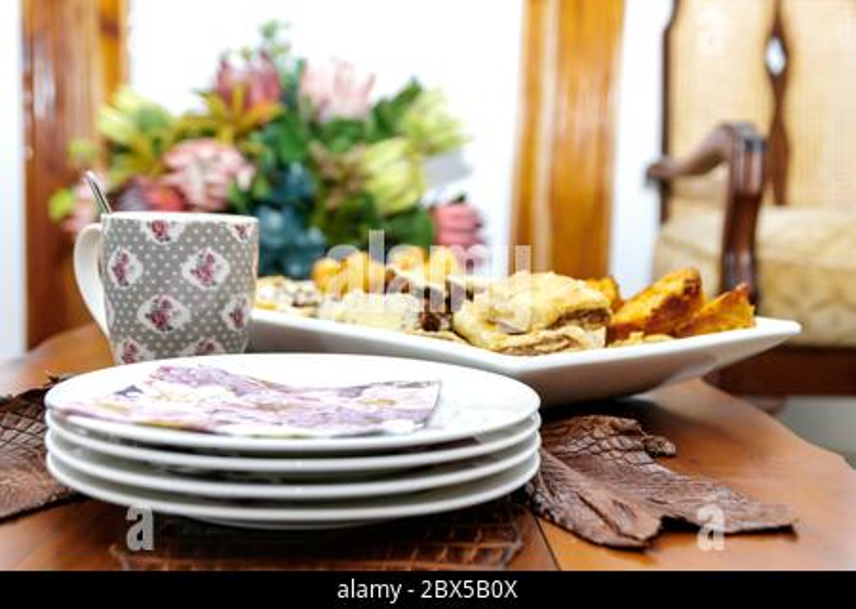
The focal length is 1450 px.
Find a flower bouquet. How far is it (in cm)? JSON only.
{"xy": [278, 157], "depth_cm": 145.6}
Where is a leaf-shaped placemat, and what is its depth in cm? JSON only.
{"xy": [632, 486], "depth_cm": 60.6}
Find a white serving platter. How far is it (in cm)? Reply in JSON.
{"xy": [531, 370], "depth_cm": 68.3}
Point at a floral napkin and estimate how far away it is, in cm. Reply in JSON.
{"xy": [263, 404], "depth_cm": 59.5}
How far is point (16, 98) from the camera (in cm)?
193.2
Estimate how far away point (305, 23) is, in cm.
194.3
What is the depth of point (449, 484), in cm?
52.9
